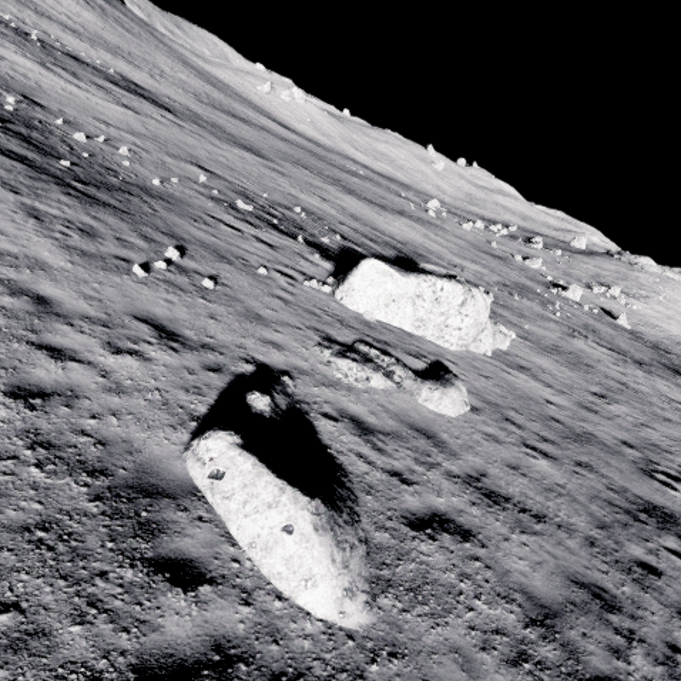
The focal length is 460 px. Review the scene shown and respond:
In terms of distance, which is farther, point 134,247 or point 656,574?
point 134,247

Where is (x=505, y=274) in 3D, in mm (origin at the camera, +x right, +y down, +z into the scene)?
(15020, -6009, 40068)

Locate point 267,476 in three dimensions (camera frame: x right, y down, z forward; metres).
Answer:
(-0.90, 1.72, 5.87)

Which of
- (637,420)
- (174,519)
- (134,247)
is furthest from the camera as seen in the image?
(637,420)

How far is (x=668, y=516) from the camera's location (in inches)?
452

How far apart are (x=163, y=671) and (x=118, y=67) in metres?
46.5

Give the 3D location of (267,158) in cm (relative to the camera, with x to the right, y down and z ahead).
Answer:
(-526, -1349, 3480)

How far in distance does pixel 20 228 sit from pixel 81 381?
505 centimetres

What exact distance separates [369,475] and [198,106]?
143 ft

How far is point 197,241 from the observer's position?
45.4 feet

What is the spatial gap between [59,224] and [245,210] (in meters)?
9.33

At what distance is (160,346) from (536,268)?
183ft

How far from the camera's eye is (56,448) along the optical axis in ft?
19.1

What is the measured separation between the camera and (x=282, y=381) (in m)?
9.05

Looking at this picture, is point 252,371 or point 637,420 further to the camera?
point 637,420

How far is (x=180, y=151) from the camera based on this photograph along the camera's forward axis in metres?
23.5

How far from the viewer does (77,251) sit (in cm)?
1026

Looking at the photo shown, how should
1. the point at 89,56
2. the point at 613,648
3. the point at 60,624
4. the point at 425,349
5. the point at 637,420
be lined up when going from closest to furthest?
the point at 60,624
the point at 613,648
the point at 425,349
the point at 637,420
the point at 89,56

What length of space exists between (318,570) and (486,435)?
6943mm

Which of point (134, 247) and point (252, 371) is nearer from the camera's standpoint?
point (252, 371)

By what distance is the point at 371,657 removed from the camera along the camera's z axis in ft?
16.1

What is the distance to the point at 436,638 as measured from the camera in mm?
5414

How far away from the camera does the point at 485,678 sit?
5.18 m
